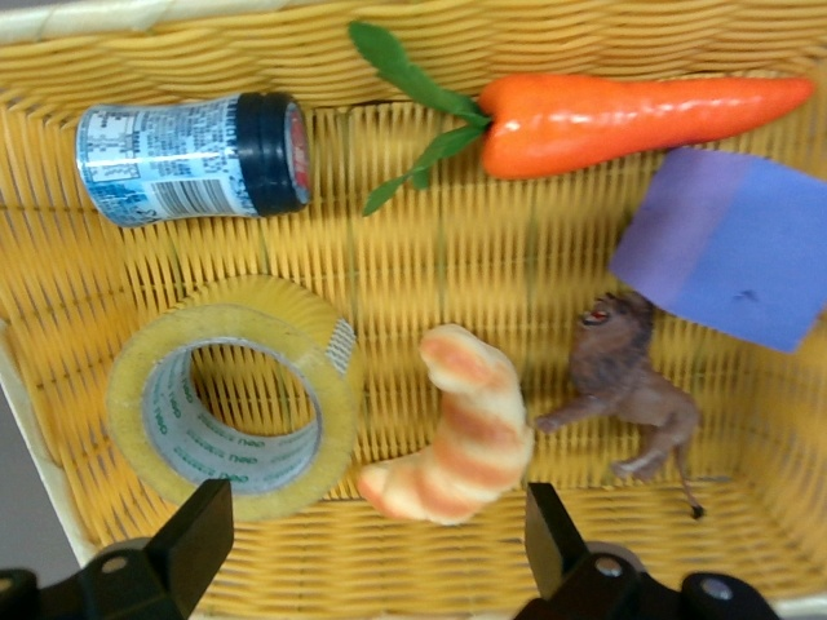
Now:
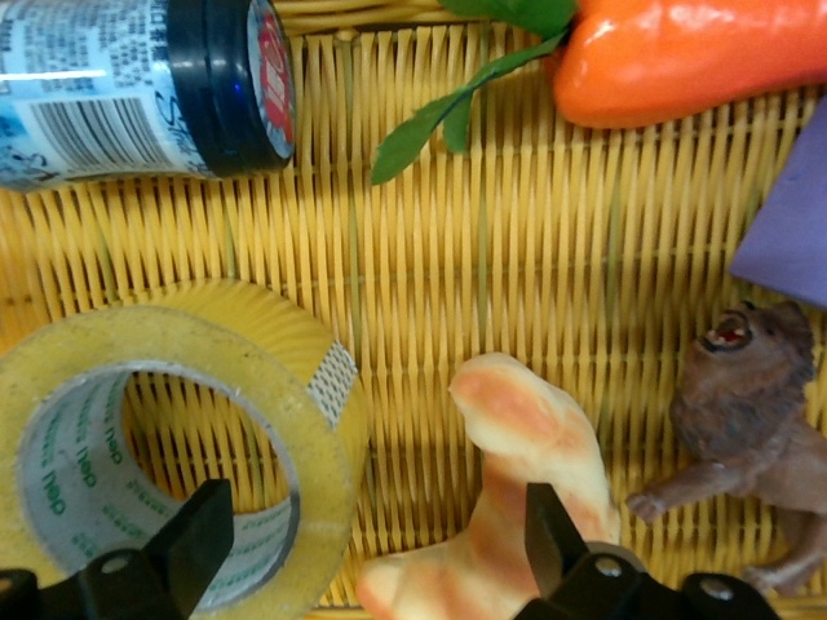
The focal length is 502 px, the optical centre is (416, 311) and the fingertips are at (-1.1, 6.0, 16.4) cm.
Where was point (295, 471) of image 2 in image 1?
[319, 405]
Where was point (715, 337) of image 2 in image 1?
[588, 316]
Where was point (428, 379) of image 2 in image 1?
[404, 341]
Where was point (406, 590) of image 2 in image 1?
[391, 483]
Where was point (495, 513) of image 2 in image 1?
[449, 429]
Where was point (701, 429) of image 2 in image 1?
[581, 374]
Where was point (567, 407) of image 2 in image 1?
[496, 360]
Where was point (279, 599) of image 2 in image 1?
[310, 484]
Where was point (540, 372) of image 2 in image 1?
[482, 336]
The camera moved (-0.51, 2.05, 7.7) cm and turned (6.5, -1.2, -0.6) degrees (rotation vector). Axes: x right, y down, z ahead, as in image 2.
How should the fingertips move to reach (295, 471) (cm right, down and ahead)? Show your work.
In image 1: (319, 405)
Lens distortion: small
Without the rotation = (319, 405) rotated by (-6.5, 1.2, 0.6) degrees = (326, 464)
Disparity in x = 326 - 295 = 31 px
Pixels from centre = 326 - 416 = -90 px
Depth = (focal length × move right - pixels from centre × move ahead) / disparity = (502 × (-0.51) - (-90) × 7.7) / 31 = (-256.02 - (-693)) / 31 = 436.98 / 31 = 14.1 cm
Right of the camera = (x - centre x) × depth / focal length = (295 - 416) × 14.1 / 502 = -3.4 cm
Down from the camera = (y - centre y) × depth / focal length = (471 - 311) × 14.1 / 502 = 4.5 cm
From the fingertips = (right, down, depth) - fingertips = (-3.4, 4.5, 14.1) - (-1.1, 6.0, 16.4) = (-2.3, -1.5, -2.3) cm
If I closed now, would that point be between the fingertips? maybe
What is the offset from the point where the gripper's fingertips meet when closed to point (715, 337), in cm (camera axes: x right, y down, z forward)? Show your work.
In image 1: (588, 316)
Lens distortion: small
Without the rotation = (588, 316) rotated by (-6.5, 1.2, 0.6) degrees = (601, 375)
Disparity in x = 601 - 715 = -114 px
Pixels from centre = 601 - 416 = 185 px
Depth = (focal length × move right - pixels from centre × move ahead) / disparity = (502 × (-0.51) - 185 × 7.7) / (-114) = (-256.02 - 1424.5) / (-114) = -1680.52 / (-114) = 14.7 cm
Right of the camera = (x - centre x) × depth / focal length = (715 - 416) × 14.7 / 502 = 8.8 cm
Down from the camera = (y - centre y) × depth / focal length = (337 - 311) × 14.7 / 502 = 0.8 cm
From the fingertips = (right, down, depth) - fingertips = (8.8, 0.8, 14.7) - (-1.1, 6.0, 16.4) = (9.9, -5.2, -1.7) cm
If I closed now, would that point be between the fingertips? no
